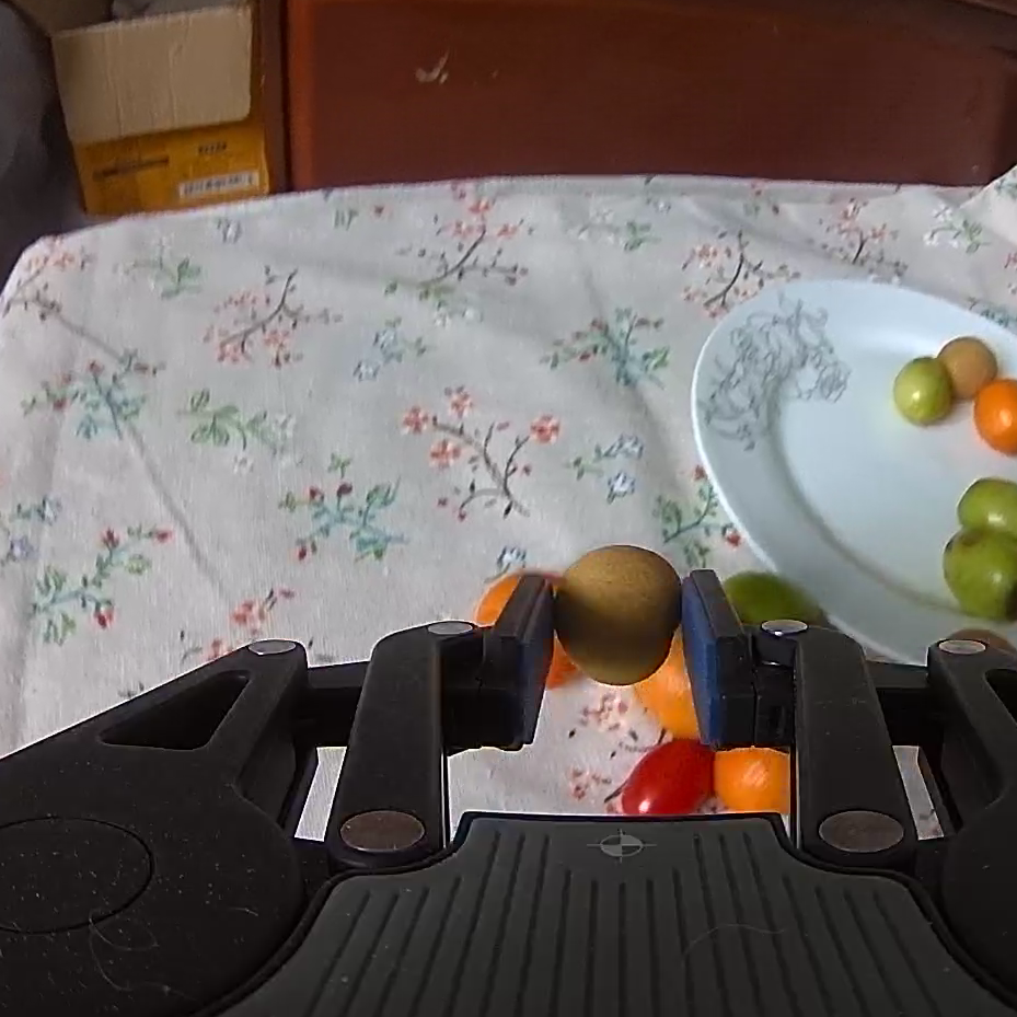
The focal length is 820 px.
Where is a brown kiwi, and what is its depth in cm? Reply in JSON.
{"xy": [616, 614], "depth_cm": 14.5}
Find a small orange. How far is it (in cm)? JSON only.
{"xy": [751, 778], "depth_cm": 18.9}
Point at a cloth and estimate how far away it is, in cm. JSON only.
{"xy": [270, 395], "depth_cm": 27.9}
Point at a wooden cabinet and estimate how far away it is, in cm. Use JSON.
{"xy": [677, 67], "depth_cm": 36.1}
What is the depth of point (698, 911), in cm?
5.2
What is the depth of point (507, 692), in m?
0.106
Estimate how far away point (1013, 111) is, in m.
0.431
